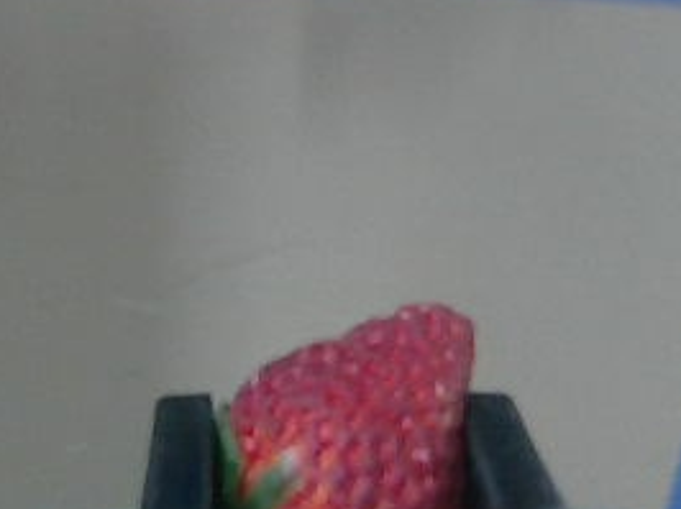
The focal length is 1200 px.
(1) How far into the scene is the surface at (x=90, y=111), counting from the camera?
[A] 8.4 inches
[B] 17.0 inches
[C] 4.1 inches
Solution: A
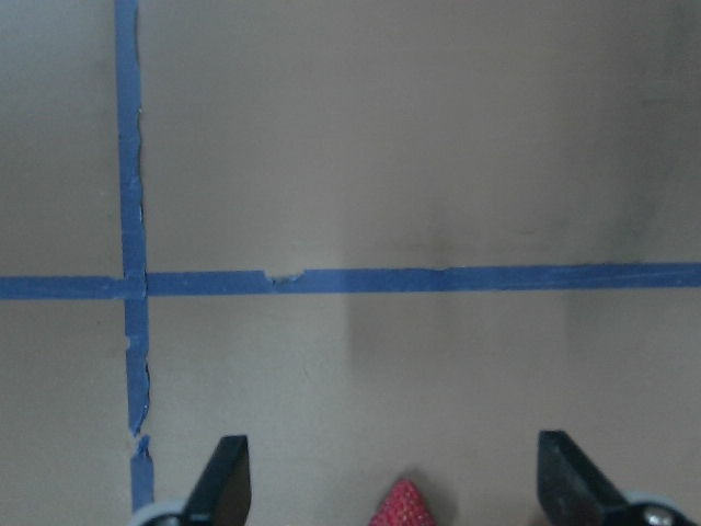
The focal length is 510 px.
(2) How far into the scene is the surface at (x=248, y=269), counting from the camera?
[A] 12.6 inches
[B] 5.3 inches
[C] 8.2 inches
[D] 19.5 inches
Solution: C
